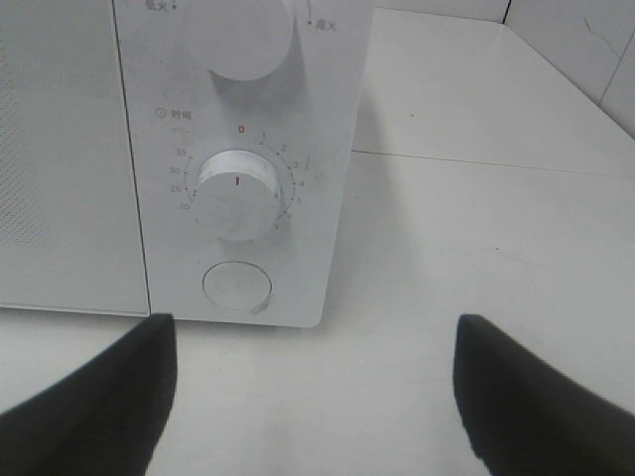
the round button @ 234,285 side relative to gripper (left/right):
left
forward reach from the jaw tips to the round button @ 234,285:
5 inches
